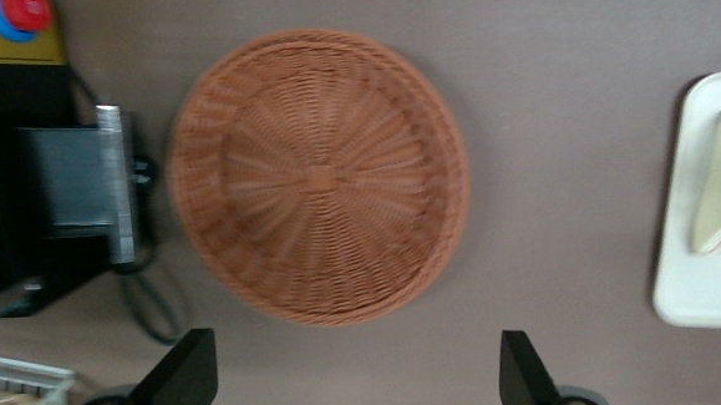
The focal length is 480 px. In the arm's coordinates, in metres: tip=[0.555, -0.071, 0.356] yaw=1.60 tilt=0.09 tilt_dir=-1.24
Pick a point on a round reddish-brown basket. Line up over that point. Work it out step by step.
Round reddish-brown basket: at (318, 175)
Spot straight below the gripper: (411, 169)
Offset right in the image ≈ -0.097 m
Offset up in the image ≈ -0.007 m
Image right, in the arm's axes = (cos(yaw), sin(yaw)) = (cos(1.60), sin(1.60)) = (-0.029, 1.000)
Image up, in the arm's axes = (-sin(yaw), cos(yaw)) = (-1.000, -0.029)
Move = offset right × image right + offset up × image up = -0.097 × (-0.029, 1.000) + (-0.007) × (-1.000, -0.029) = (0.010, -0.097) m
Target = tip + move = (0.555, -0.071) + (0.010, -0.097) = (0.565, -0.168) m
Length of the move = √(0.010² + (-0.097)²) = 0.098 m
Lined up to begin with (within 0.02 m)? 0.098 ≥ 0.02, so no
